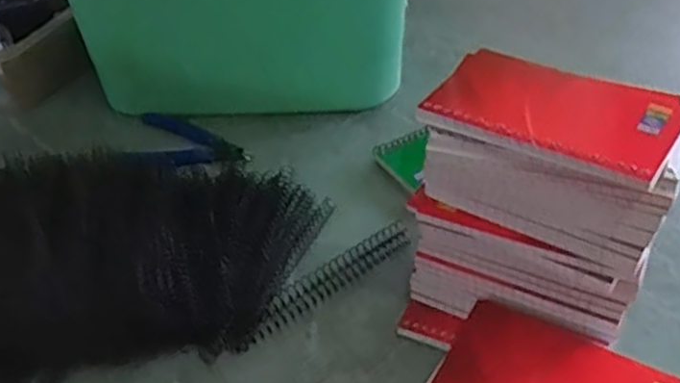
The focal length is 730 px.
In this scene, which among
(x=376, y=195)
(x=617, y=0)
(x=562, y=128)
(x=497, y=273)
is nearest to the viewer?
(x=562, y=128)

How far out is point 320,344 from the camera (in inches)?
19.28

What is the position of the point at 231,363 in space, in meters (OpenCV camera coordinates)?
(-0.072, 0.113, 0.485)

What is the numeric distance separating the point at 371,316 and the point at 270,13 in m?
0.283

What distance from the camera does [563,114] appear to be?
404 millimetres

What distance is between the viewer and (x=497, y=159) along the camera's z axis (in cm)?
40.0

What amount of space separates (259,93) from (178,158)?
0.108m

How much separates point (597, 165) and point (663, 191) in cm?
3.6

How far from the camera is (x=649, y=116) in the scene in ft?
1.299

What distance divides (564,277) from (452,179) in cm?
8.6

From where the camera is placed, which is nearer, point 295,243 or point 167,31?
point 295,243

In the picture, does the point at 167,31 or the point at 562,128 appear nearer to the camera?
the point at 562,128

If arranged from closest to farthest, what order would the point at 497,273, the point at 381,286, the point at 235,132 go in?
the point at 497,273
the point at 381,286
the point at 235,132

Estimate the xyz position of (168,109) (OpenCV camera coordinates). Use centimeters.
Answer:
(-17.0, -8.1, 71.9)

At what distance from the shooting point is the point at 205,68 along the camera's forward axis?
0.681 m

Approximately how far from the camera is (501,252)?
440mm

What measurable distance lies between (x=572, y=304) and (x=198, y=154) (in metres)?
0.356

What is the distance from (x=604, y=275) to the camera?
0.405 m

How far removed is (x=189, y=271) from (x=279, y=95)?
0.243 meters

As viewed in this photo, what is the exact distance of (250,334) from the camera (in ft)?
1.633

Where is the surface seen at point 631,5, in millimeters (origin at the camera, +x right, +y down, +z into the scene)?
(369, -235, 905)

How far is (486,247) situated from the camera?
1.460 ft

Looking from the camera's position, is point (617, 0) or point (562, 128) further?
point (617, 0)
